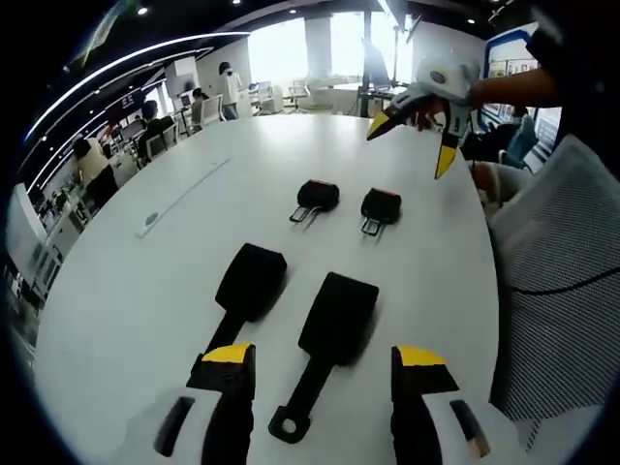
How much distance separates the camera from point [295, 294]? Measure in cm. 19.8 cm
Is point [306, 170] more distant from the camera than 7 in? Yes
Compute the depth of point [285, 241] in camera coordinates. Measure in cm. 24.4 cm
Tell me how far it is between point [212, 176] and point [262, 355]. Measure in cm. 37.5 cm
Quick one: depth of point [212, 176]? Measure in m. 0.377 m
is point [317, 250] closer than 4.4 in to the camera No
